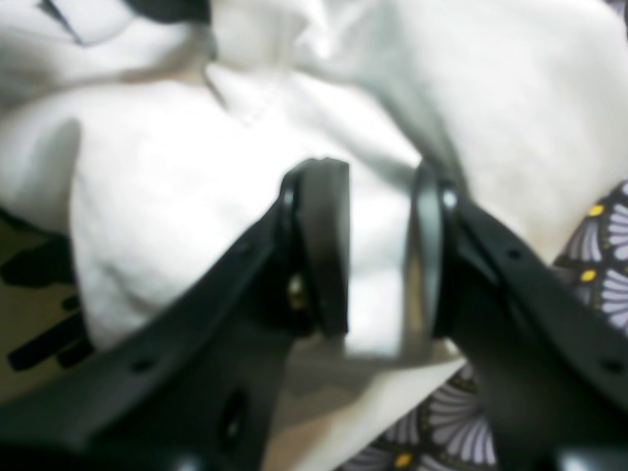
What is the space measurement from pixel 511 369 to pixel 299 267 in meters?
0.049

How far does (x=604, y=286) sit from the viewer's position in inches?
5.74

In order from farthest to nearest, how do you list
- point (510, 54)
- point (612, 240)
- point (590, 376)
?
point (612, 240) → point (510, 54) → point (590, 376)

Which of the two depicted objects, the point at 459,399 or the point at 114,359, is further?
the point at 459,399

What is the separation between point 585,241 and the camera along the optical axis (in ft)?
0.494

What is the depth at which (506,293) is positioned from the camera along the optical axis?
0.068m

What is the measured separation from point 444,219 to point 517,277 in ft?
0.076

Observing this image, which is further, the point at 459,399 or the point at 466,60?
the point at 459,399

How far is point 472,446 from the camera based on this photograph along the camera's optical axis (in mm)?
145

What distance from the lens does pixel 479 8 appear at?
0.114 m

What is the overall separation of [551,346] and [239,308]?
0.049 meters

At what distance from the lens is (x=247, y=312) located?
78 millimetres

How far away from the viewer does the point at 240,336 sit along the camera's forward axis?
0.076 metres

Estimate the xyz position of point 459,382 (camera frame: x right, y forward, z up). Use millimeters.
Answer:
(53, 150, -54)

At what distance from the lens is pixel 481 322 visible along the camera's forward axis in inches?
3.09

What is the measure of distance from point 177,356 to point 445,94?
0.312ft

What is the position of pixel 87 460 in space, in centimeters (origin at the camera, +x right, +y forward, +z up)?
(-2.1, 4.5, -2.1)
